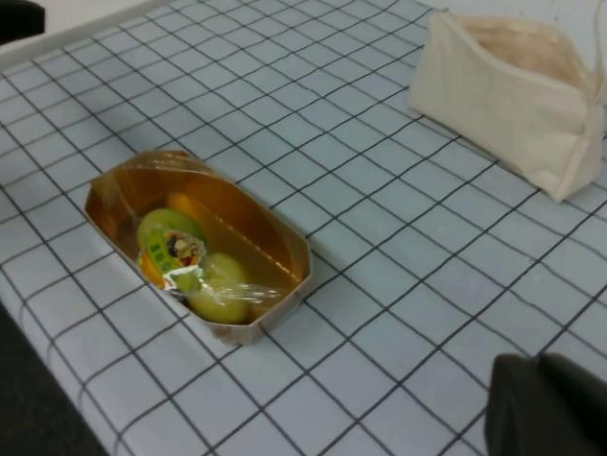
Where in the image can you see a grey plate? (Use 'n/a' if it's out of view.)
n/a

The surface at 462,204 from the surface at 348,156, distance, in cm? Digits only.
12.3

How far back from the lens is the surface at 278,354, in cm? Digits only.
41.7

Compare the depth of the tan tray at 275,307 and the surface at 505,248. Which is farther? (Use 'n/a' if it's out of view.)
surface at 505,248

